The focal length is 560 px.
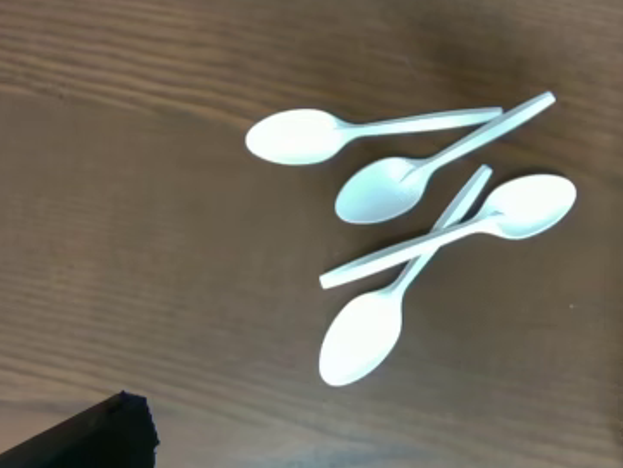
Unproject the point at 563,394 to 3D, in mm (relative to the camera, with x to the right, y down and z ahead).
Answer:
(152, 97, 319)

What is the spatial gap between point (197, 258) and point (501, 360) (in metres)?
0.198

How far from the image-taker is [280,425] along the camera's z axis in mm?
339

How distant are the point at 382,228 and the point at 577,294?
130mm

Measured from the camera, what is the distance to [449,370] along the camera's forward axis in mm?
331

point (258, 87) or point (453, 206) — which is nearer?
point (453, 206)

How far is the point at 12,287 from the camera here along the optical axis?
378 millimetres

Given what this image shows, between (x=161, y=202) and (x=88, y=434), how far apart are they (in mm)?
303

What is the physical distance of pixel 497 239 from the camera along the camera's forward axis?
344mm

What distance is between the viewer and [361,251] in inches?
13.93

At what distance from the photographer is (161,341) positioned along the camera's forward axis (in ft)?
1.177

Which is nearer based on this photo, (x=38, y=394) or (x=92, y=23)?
(x=38, y=394)

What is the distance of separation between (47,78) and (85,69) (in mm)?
25

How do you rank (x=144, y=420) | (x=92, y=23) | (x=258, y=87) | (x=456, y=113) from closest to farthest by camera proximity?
(x=144, y=420) < (x=456, y=113) < (x=258, y=87) < (x=92, y=23)

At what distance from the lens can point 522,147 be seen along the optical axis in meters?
0.355

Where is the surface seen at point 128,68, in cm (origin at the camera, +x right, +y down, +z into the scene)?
(-12.1, -11.2, 40.2)

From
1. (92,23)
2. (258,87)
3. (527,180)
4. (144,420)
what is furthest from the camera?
(92,23)

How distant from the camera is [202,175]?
378 mm

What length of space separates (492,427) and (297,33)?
0.944 ft

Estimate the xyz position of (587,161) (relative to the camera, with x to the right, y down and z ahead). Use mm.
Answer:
(183, -48, 347)

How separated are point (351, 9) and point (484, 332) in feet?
0.783

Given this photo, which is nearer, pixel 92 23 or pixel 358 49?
pixel 358 49

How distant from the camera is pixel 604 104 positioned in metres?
0.354
